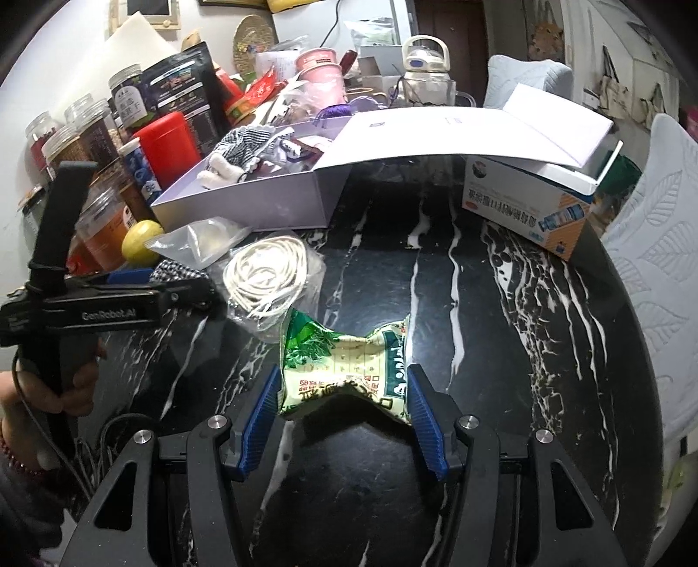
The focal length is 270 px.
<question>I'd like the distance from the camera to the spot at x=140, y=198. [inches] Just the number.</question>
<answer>11.3</answer>
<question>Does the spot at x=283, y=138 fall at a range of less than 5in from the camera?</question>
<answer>no</answer>
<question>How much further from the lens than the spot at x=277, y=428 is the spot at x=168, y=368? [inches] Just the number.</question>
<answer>1.4</answer>
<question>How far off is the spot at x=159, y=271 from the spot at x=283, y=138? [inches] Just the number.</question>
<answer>9.3</answer>
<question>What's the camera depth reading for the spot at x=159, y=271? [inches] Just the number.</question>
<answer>7.5</answer>
